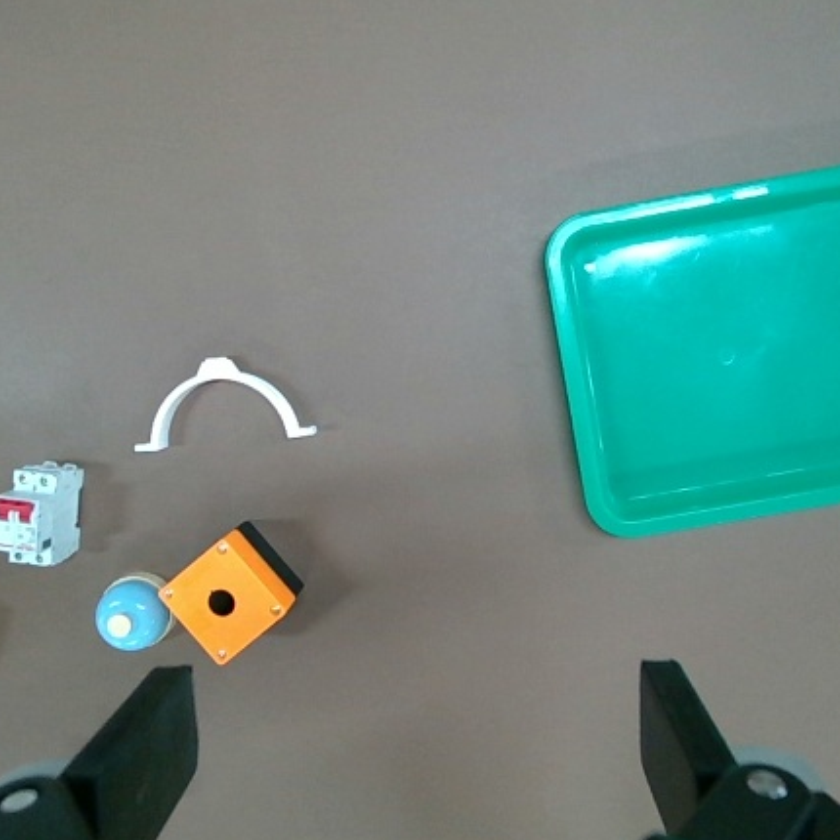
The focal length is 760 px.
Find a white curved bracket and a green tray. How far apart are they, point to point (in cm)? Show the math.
White curved bracket: at (217, 368), depth: about 62.5 cm
Green tray: at (772, 344), depth: about 62.4 cm
Difference across the image: about 45.9 cm
Depth difference = 62.5 - 62.4 = 0.1 cm
Distance = sqrt(difference across the image^2 + depth difference^2) = sqrt(45.9^2 + 0.1^2) = 45.9 cm
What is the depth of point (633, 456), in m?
0.636
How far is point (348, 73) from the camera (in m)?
0.614
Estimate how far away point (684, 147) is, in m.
0.611
